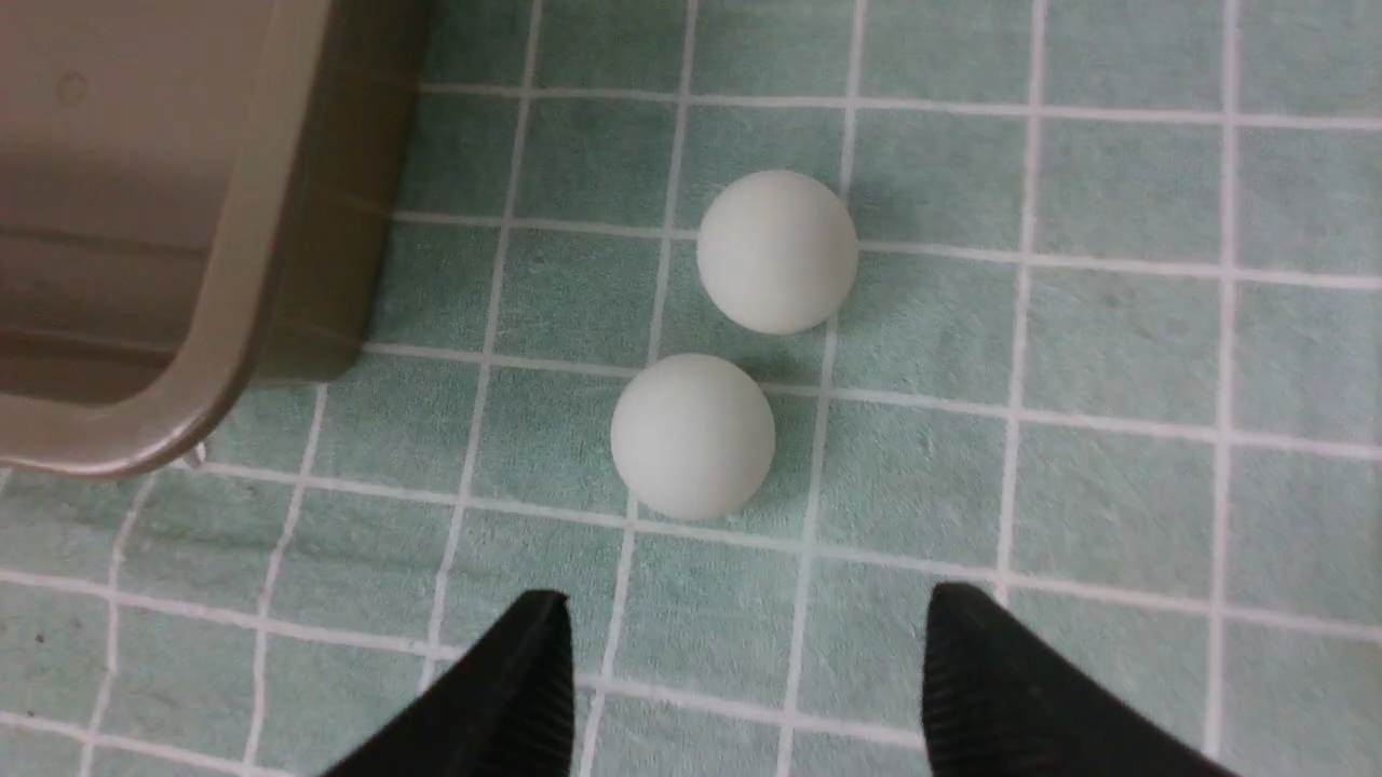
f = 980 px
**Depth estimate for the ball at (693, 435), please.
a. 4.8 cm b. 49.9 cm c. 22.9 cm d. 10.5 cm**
c.

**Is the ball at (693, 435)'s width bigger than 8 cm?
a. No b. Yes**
a.

